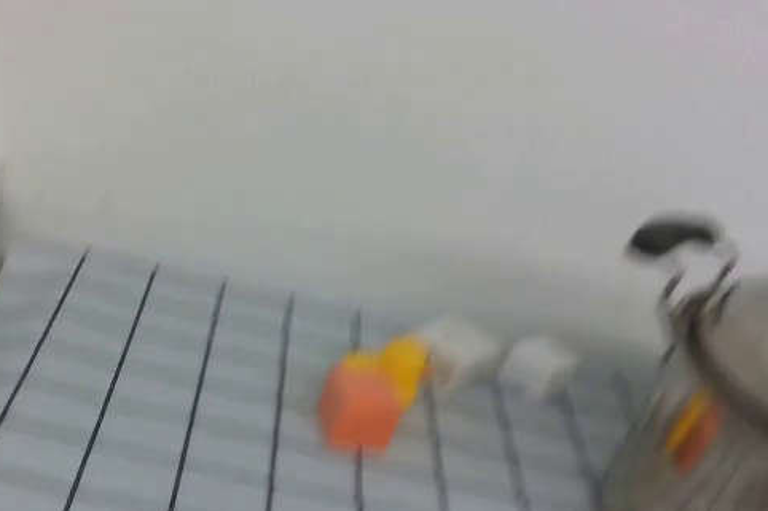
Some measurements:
need width of the white block near (539, 363)
Give it in millimeters.
Answer:
The real width of the white block near (539, 363) is roughly 43 millimeters.
